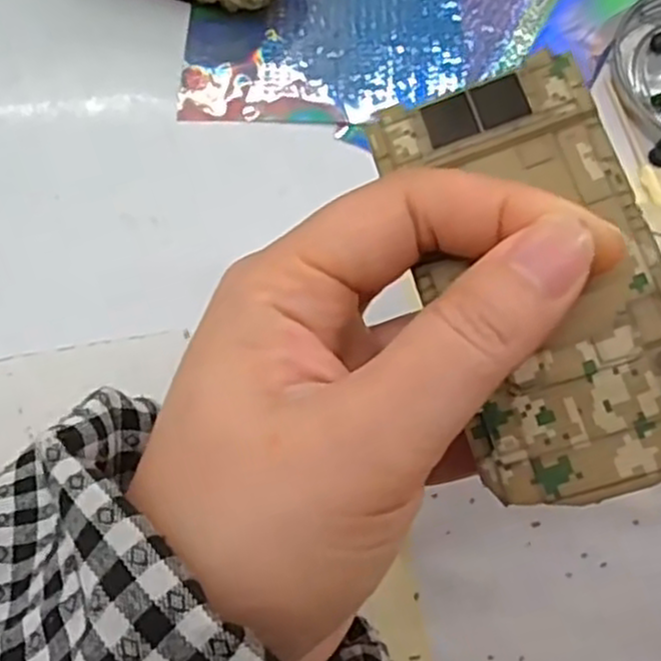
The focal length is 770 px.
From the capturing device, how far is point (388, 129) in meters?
0.18

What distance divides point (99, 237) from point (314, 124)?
0.287ft

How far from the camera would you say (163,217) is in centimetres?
27.2

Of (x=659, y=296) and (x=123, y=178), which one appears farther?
(x=123, y=178)

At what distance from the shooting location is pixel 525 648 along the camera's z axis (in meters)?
0.22

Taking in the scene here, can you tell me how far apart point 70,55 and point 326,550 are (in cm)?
24.3

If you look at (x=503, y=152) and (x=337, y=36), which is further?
(x=337, y=36)

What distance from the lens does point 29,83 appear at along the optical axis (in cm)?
29.4

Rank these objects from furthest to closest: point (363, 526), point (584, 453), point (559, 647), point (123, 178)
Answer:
point (123, 178)
point (559, 647)
point (584, 453)
point (363, 526)

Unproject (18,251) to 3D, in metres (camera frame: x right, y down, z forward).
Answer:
(-0.109, -0.027, 0.267)

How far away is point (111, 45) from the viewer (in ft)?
0.99

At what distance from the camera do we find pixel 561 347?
162 mm

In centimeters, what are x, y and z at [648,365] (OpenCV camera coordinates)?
(6.4, 0.7, 15.8)

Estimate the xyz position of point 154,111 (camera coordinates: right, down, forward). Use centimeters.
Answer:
(-6.5, -8.1, 28.8)

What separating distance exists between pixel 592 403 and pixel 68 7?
258mm

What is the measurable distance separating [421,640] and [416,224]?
0.12 meters

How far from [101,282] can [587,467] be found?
0.17 m

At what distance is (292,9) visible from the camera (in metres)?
0.31

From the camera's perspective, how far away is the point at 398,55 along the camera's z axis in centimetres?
30.0

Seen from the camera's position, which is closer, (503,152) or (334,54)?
(503,152)

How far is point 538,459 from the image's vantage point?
160mm

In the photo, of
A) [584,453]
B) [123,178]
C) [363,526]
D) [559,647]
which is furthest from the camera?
[123,178]
